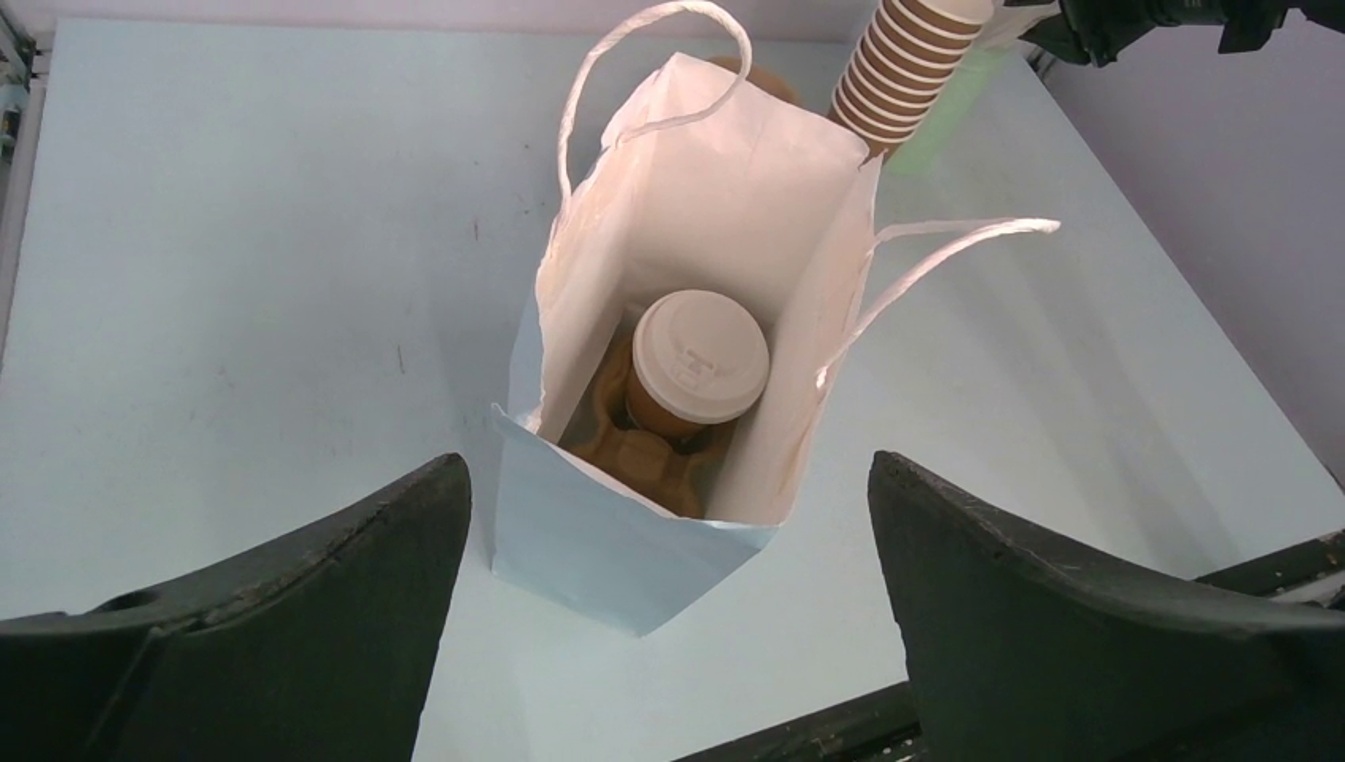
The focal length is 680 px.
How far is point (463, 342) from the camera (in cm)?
53.4
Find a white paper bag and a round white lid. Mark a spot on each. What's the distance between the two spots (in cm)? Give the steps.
White paper bag: at (720, 205), depth ~ 40.3 cm
Round white lid: at (703, 353), depth ~ 42.7 cm
Difference in the image plane ~ 8.7 cm
Depth difference = 42.7 - 40.3 = 2.4 cm
Straight-line distance = sqrt(difference in the image plane**2 + depth difference**2) = sqrt(8.7**2 + 2.4**2) = 9.0 cm
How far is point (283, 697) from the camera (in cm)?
7.8
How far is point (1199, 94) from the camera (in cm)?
80.9
